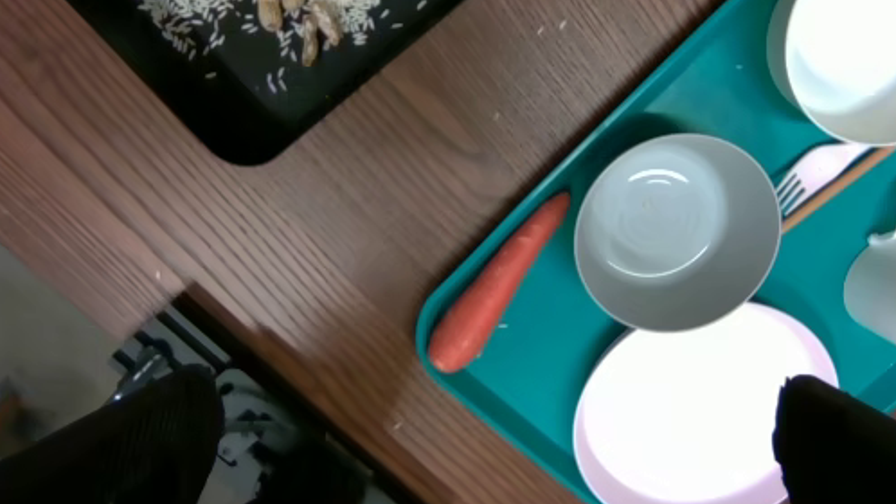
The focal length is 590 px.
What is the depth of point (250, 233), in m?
0.365
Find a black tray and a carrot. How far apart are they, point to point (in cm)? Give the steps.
Black tray: at (249, 119), depth ≈ 34.5 cm
Carrot: at (459, 335), depth ≈ 35.9 cm
Offset in the image plane ≈ 18.0 cm
Depth offset = 35.9 − 34.5 = 1.4 cm
Straight-line distance = √(offset in the image plane² + depth offset²) = √(18.0² + 1.4²) = 18.1 cm
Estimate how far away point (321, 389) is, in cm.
39.7
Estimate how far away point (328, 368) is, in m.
0.393
